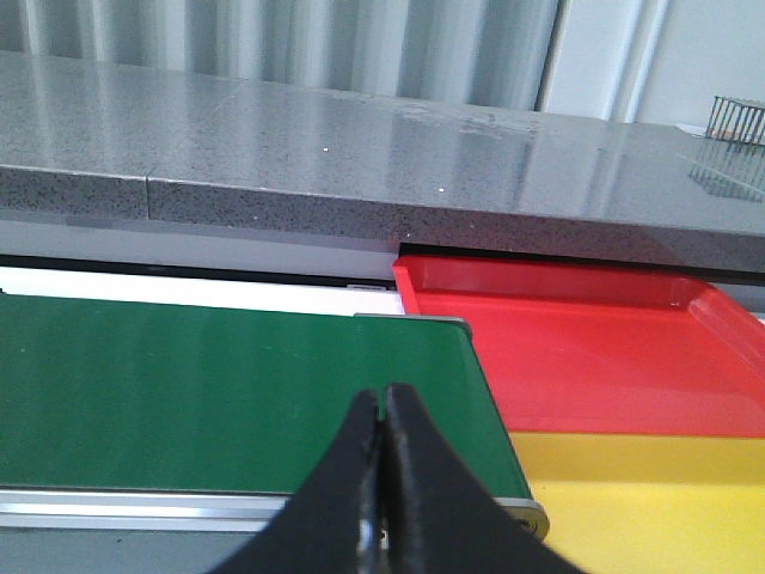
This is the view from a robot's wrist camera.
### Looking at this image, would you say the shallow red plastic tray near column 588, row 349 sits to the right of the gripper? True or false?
True

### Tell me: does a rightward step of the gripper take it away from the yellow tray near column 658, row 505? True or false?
False

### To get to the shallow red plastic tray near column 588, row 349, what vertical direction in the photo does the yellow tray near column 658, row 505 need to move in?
Up

